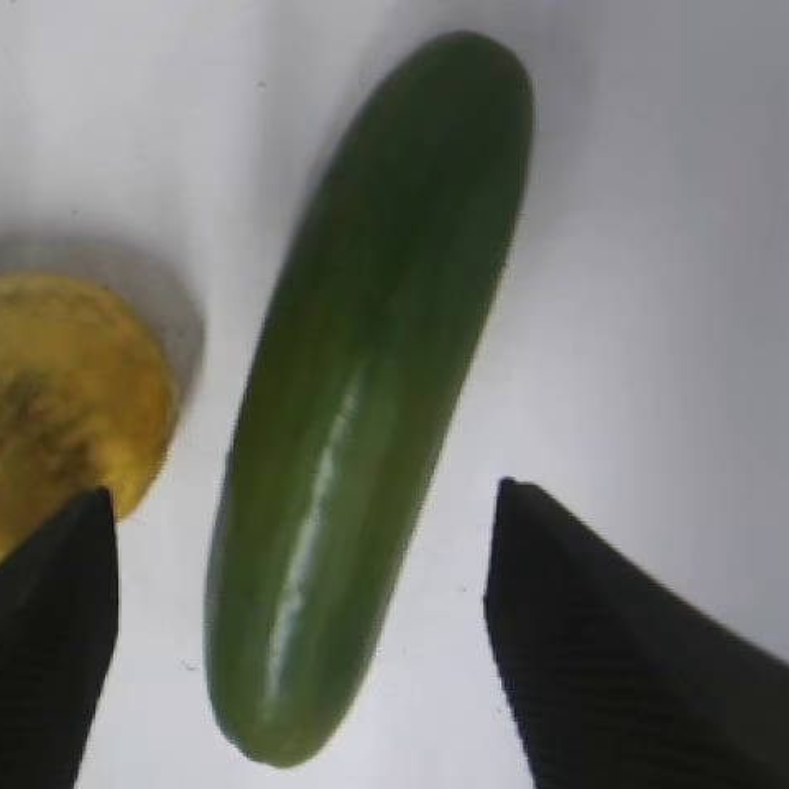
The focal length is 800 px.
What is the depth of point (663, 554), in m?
0.21
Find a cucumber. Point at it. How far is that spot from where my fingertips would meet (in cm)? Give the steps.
Where the fingertips would meet: at (301, 533), depth ≈ 12.1 cm
Cucumber: at (372, 378), depth ≈ 17.4 cm
Forward = object depth - fingertip depth = 17.4 - 12.1 = 5.3 cm
Right of the fingertips ≈ 1.5 cm
Down from the fingertips ≈ -2.2 cm
Distance = √(forward² + right² + down²) = √(5.3² + 1.5² + (-2.2)²) = 5.9 cm
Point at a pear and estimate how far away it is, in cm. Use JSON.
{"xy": [12, 419], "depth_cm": 16.1}
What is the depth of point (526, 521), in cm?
10.2
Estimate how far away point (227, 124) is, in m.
0.21
